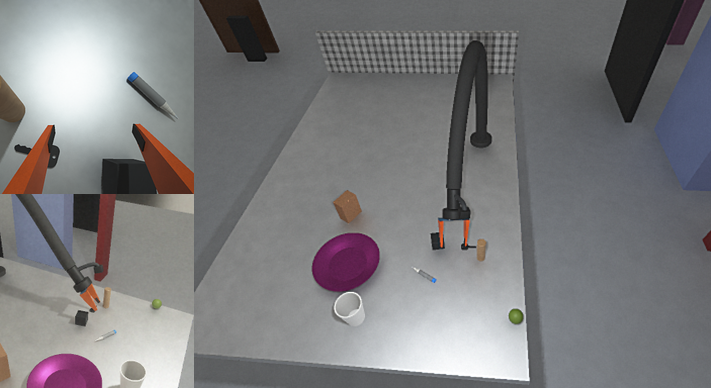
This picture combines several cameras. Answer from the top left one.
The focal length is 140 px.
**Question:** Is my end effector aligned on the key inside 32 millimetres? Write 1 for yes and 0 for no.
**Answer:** 0

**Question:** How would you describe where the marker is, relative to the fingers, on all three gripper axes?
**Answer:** It's 84 millimetres to the right, 1 millimetre up and 77 millimetres forward.

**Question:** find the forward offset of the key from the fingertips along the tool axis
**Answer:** Around 18 millimetres to go.

